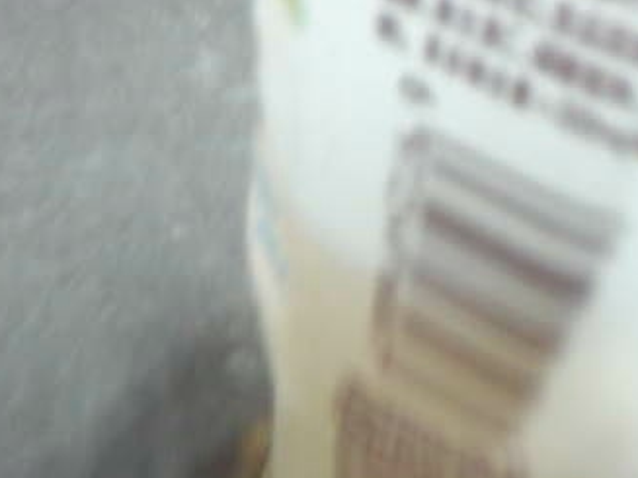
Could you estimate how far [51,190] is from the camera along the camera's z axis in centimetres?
24.9

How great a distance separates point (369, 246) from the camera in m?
0.083

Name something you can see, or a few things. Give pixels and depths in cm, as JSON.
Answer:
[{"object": "bottle", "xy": [521, 229], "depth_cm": 7.2}]

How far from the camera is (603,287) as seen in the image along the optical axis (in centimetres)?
7.3

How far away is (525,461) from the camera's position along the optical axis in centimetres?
9.7

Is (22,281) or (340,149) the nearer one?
(340,149)

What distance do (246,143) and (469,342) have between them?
0.185 metres

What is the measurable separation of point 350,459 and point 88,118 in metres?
0.180

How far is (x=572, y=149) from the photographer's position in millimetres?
65

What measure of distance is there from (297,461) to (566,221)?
6.8cm

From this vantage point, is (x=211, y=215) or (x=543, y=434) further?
(x=211, y=215)

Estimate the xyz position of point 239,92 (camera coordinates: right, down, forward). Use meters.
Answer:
(-0.024, -0.044, 0.276)

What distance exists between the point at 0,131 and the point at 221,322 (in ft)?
0.295

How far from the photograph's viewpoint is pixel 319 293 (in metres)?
0.093

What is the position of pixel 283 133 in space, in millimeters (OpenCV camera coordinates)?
(-3, -9, 81)

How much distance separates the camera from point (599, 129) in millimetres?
62

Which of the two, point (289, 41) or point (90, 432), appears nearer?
point (289, 41)

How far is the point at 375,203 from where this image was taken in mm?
78
